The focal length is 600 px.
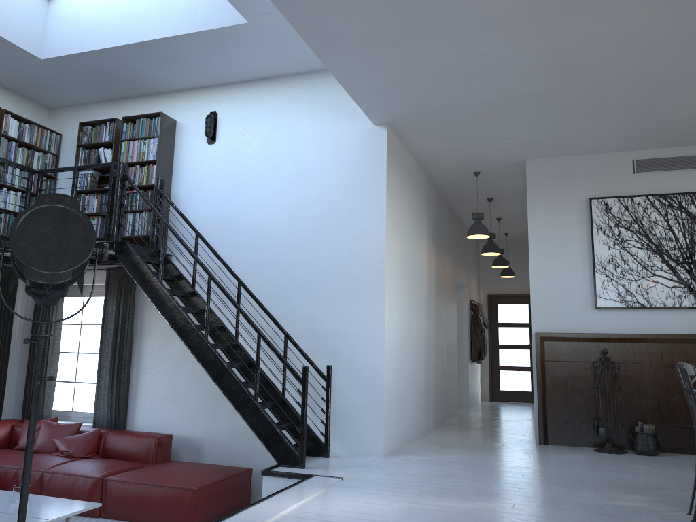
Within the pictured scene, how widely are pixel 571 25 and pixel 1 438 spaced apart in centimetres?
690

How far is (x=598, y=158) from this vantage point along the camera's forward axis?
23.1 ft

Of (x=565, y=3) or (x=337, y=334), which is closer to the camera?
(x=565, y=3)

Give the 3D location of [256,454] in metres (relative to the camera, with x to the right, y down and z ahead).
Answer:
(-0.92, 2.20, 6.09)

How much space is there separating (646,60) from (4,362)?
7.32m

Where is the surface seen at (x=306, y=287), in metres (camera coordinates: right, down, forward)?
(-0.43, 0.53, 6.24)

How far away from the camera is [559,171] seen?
7177mm

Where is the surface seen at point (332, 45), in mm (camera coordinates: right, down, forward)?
(-119, -1488, 4694)

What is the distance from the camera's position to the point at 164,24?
604 centimetres

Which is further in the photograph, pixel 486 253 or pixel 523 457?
pixel 486 253

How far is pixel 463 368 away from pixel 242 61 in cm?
696

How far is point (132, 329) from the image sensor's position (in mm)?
6814

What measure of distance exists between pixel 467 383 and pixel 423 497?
6993 mm

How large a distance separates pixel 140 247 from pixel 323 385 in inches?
89.9

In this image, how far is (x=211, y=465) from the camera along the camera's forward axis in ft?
18.9

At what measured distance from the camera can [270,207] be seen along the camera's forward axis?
6.55 metres

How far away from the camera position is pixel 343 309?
6.06 metres

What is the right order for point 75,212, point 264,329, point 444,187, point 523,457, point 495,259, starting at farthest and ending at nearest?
point 495,259, point 444,187, point 264,329, point 523,457, point 75,212

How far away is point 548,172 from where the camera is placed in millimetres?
7215

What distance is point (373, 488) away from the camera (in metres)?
4.37

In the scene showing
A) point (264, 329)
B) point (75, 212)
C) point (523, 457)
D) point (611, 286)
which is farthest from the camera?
point (611, 286)

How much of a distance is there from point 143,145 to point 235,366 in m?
2.88

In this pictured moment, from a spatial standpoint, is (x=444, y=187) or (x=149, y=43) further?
(x=444, y=187)
